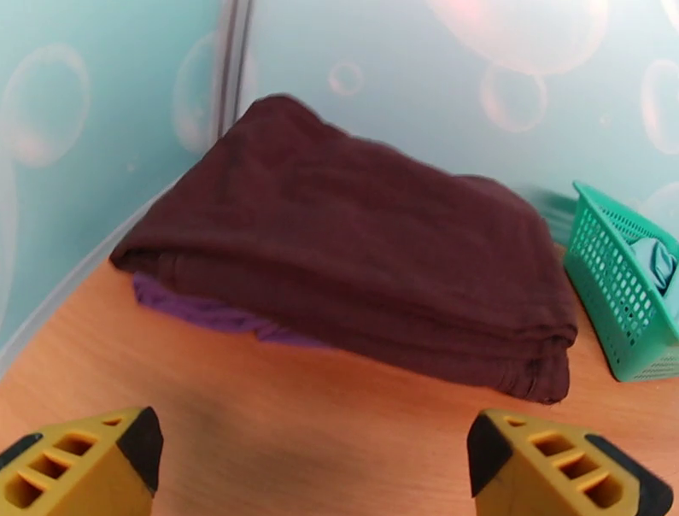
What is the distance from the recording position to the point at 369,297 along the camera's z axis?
0.199m

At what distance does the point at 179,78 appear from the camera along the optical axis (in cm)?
36.3

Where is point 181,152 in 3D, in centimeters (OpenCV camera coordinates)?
(-20.9, -14.1, 43.0)

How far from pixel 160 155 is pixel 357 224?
0.292 m

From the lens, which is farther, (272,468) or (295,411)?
(295,411)

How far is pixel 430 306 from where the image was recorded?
0.648 ft

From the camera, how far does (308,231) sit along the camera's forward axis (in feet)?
0.726

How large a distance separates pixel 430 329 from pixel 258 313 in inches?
4.00

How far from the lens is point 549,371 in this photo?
0.216 m

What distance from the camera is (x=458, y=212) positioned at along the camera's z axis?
0.891 feet

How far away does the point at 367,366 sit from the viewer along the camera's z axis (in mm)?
232

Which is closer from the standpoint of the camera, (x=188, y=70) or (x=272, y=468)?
(x=272, y=468)

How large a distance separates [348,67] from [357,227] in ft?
1.028

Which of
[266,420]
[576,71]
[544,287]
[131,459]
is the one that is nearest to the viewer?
[131,459]

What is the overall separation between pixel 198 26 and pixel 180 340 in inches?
14.81

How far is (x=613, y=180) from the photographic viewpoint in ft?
1.359

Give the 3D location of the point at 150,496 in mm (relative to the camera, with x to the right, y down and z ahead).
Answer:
(-51, 66, 71)
